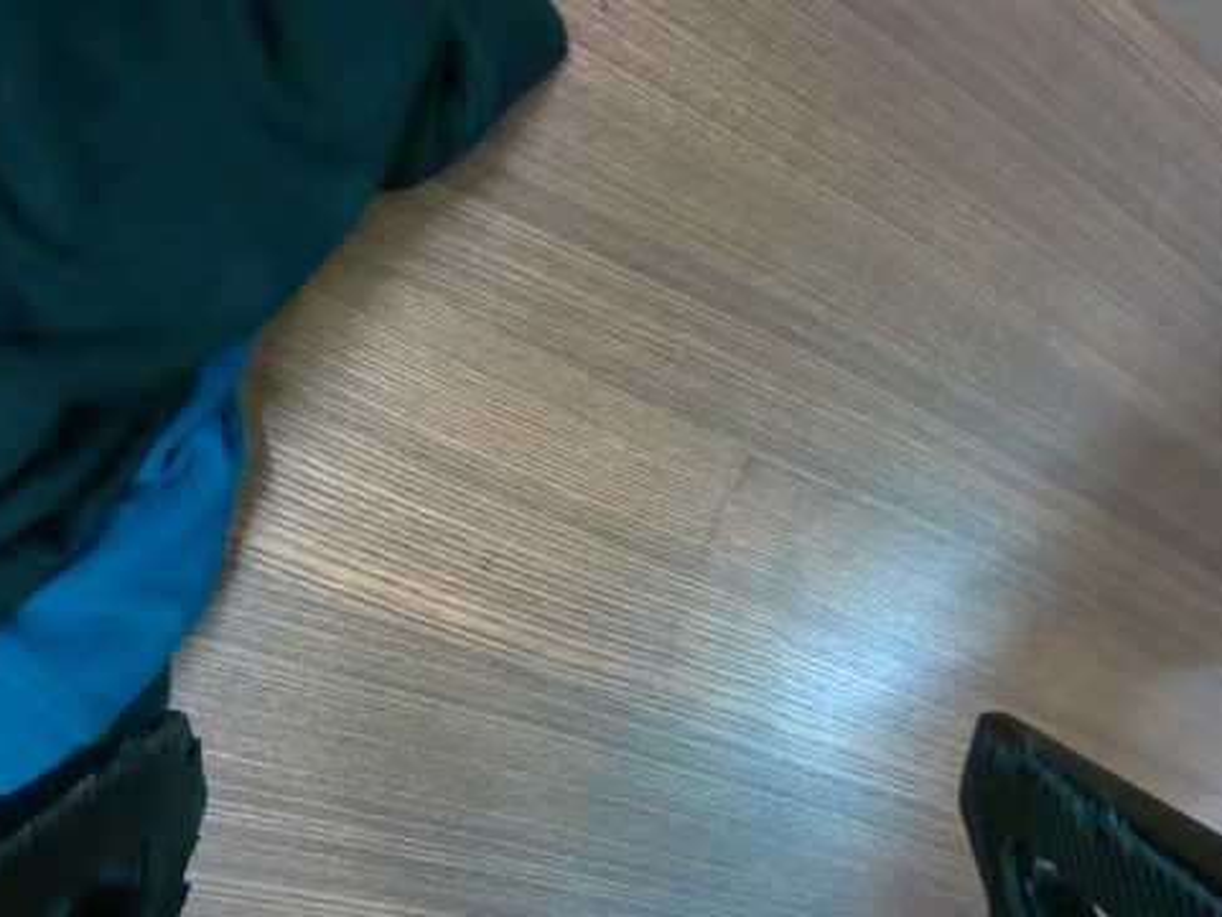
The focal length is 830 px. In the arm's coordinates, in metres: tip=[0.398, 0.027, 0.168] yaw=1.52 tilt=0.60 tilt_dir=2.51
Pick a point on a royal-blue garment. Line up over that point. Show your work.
Royal-blue garment: at (54, 671)
Spot straight below the gripper: (389, 581)
Offset right in the image ~ -0.085 m
Offset up in the image ~ -0.017 m
Image right, in the arm's axes = (cos(yaw), sin(yaw)) = (cos(1.52), sin(1.52)) = (0.051, 0.999)
Image up, in the arm's axes = (-sin(yaw), cos(yaw)) = (-0.999, 0.051)
Move = offset right * image right + offset up * image up = -0.085 * (0.051, 0.999) + (-0.017) * (-0.999, 0.051) = (0.013, -0.086) m
Goal = tip + move = (0.398, 0.027) + (0.013, -0.086) = (0.411, -0.059) m
Length of the move = sqrt(0.013**2 + (-0.086)**2) = 0.087 m
Already lined up (within 0.02 m)? 0.087 >= 0.02, so no
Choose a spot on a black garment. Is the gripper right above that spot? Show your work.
Black garment: at (82, 169)
Spot straight below the gripper: (389, 581)
Offset right in the image ~ -0.075 m
Offset up in the image ~ 0.098 m
Image right, in the arm's axes = (cos(yaw), sin(yaw)) = (cos(1.52), sin(1.52)) = (0.051, 0.999)
Image up, in the arm's axes = (-sin(yaw), cos(yaw)) = (-0.999, 0.051)
Move = offset right * image right + offset up * image up = -0.075 * (0.051, 0.999) + 0.098 * (-0.999, 0.051) = (-0.102, -0.070) m
Goal = tip + move = (0.398, 0.027) + (-0.102, -0.070) = (0.296, -0.043) m
Length of the move = sqrt((-0.102)**2 + (-0.070)**2) = 0.124 m
Lined up (within 0.02 m)? 0.124 >= 0.02, so no
